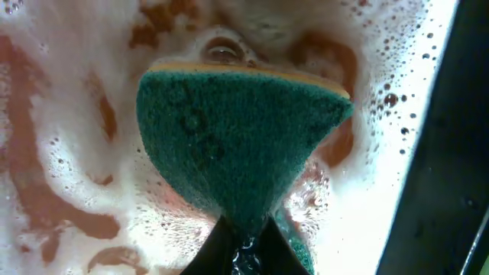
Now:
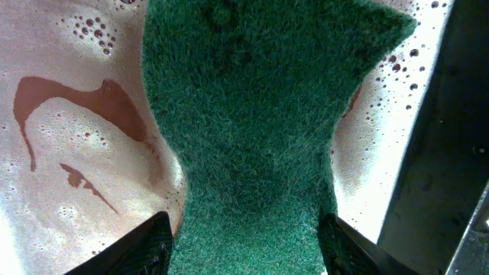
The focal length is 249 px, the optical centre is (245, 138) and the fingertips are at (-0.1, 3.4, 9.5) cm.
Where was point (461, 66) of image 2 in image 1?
[448, 119]
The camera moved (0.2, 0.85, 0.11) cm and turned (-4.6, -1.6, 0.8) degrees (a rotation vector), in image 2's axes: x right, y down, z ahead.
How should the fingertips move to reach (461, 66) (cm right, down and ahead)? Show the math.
Match in image 1: (448, 119)
Lens distortion: small
Corrected for the turn = (448, 119) rotated by (4.6, 1.6, -0.8) degrees = (462, 95)
Shift in y = 95 - 66 = 29 px
Pixels from centre = 95 - 138 = -43 px
Depth = (focal length * move down - pixels from centre * move ahead) / shift = (249 * 0.85 - (-43) * 0.11) / 29 = (211.65 - (-4.73)) / 29 = 216.38 / 29 = 7.5 cm
Right of the camera = (x - centre x) * depth / focal length = (461 - 245) * 7.5 / 249 = 6.5 cm
Down from the camera = (y - centre y) * depth / focal length = (66 - 138) * 7.5 / 249 = -2.2 cm
Offset = (right, down, depth) - fingertips = (6.5, -2.2, 7.5) - (-0.1, 3.4, 9.5) = (6.6, -5.6, -2.0) cm
Would the fingertips close on that exact spot? no
